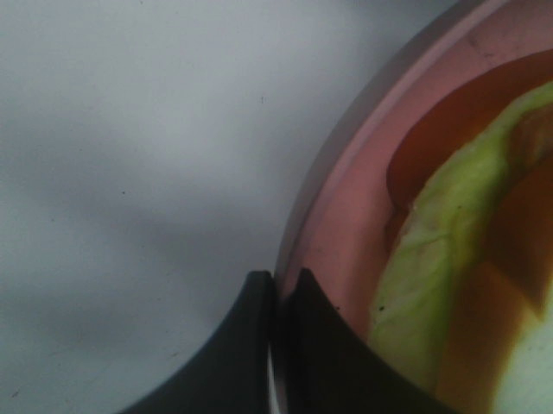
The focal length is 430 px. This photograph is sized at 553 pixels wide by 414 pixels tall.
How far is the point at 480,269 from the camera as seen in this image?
119 millimetres

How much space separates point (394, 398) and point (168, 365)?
0.722 ft

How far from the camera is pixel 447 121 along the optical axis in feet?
0.38

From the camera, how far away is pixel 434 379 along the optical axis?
12.6 centimetres

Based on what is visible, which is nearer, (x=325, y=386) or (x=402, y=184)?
(x=325, y=386)

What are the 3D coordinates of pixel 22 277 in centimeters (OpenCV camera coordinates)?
(-12.1, 4.2, 20.9)

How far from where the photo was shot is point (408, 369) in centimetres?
12.6

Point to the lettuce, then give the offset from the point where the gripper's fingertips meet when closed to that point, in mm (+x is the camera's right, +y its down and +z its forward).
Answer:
(432, 258), offset (43, -12, 0)

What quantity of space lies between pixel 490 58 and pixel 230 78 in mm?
125

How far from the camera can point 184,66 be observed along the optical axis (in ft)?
0.66

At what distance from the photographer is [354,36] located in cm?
22.4

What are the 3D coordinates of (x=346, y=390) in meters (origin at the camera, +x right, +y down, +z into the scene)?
(0.010, 0.030, 0.065)

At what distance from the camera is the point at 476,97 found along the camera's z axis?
11.6 centimetres

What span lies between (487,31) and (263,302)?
3.48 inches

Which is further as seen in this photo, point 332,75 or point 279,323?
point 332,75

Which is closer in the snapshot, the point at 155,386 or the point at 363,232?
the point at 363,232

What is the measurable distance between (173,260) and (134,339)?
0.05m

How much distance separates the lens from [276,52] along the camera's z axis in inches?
8.39
